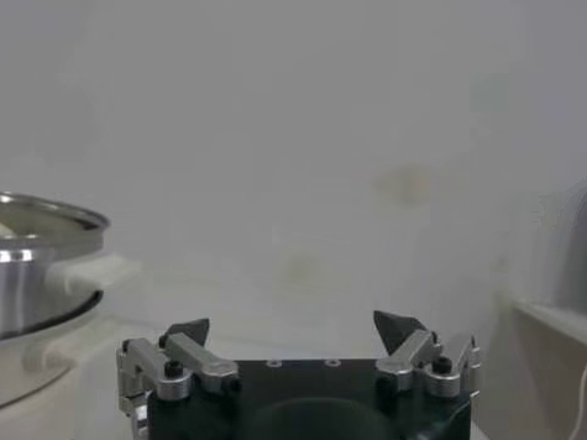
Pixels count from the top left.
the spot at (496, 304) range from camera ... 76 cm
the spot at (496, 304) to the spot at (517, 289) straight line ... 5 cm
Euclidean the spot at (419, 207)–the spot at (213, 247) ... 36 cm
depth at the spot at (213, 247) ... 69 cm
